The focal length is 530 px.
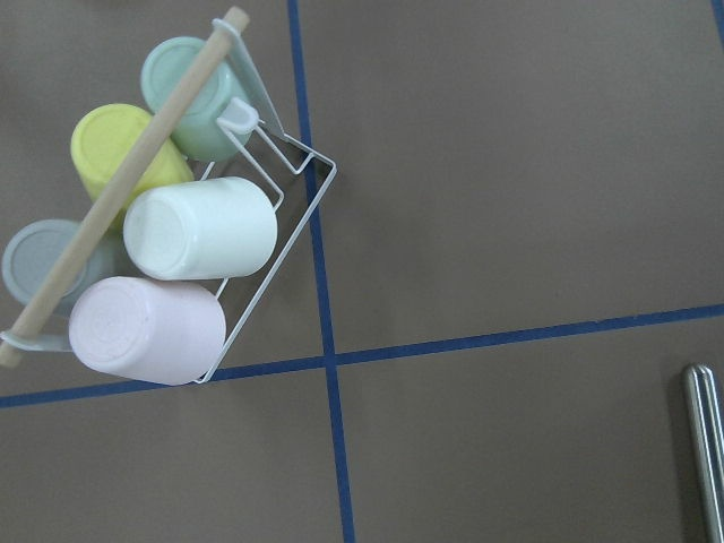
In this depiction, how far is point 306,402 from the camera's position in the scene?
46.1cm

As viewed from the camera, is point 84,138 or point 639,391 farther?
point 639,391

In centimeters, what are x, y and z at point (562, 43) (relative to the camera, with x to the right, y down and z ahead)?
(18.9, -21.9, 49.7)

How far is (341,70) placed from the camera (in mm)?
504

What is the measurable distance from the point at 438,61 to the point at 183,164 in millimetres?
263

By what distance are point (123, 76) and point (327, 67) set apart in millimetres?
200

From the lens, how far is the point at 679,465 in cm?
43.9

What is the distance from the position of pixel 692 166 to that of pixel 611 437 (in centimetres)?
25.3

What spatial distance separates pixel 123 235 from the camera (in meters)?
0.331

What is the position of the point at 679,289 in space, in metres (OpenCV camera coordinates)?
(0.277, 0.013, 0.460)

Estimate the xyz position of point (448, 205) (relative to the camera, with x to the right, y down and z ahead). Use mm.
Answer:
(78, -63, 480)

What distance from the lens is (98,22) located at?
0.523 m

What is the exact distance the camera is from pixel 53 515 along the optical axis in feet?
1.499

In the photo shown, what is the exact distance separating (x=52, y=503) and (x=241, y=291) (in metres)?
0.247

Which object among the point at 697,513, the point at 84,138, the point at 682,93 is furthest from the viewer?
the point at 682,93

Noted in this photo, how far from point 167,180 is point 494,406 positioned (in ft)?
1.042

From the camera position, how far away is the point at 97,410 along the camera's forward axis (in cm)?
46.9

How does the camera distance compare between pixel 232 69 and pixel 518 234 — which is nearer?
pixel 232 69

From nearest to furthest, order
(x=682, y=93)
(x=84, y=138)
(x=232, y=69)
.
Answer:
(x=84, y=138) < (x=232, y=69) < (x=682, y=93)

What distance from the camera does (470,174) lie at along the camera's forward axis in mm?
483

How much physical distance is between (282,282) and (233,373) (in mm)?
92

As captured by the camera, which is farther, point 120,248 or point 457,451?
point 457,451

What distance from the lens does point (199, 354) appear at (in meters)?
0.359
